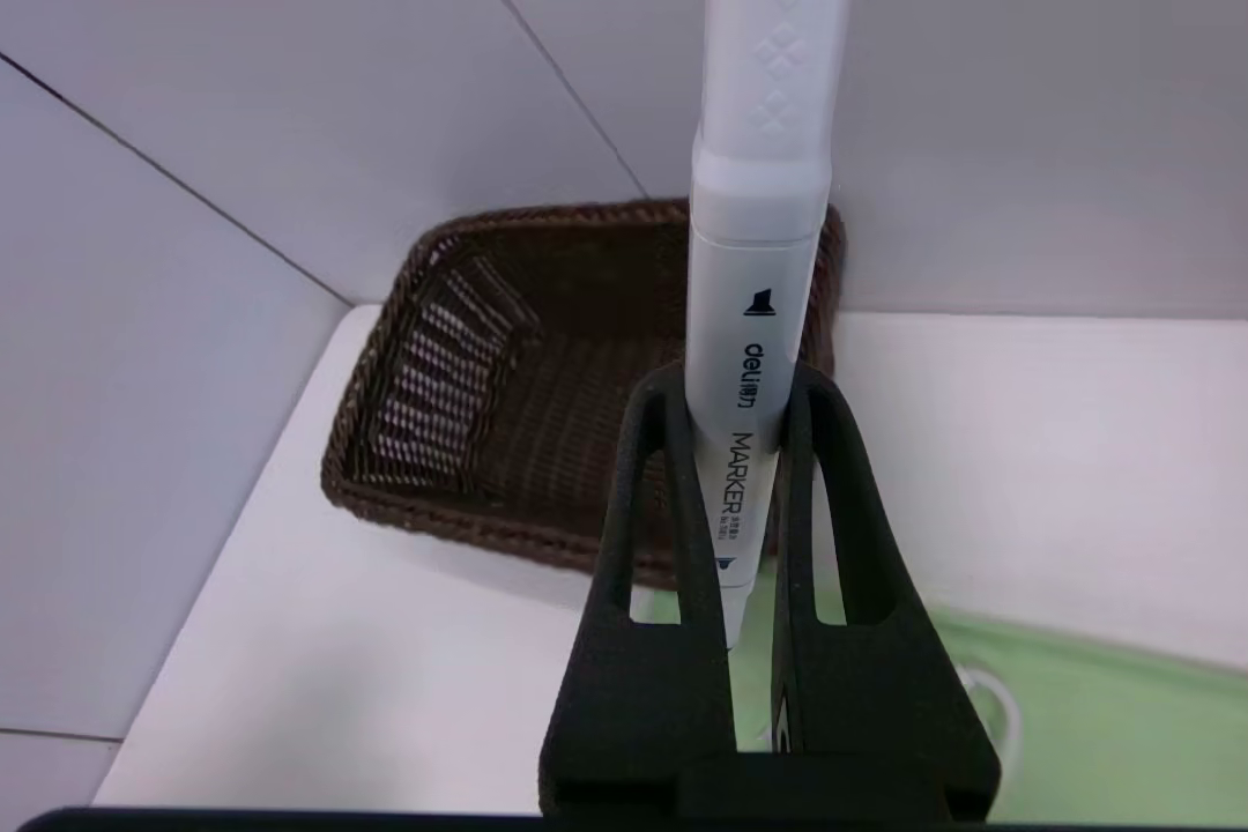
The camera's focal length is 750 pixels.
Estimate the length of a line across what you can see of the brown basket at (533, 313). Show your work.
Physical span ≈ 19.8 cm
Edges: (443, 537), (584, 206)
Span in the image = √((584 − 443)² + (537 − 206)²) = 360 px
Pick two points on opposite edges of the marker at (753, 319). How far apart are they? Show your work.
Physical span ≈ 1.6 cm
Edges: (687, 313), (801, 324)
Span in the image = √((801 − 687)² + (324 − 313)²) = 115 px
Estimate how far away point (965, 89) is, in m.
0.280
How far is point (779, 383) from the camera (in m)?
0.109
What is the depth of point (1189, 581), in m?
0.309
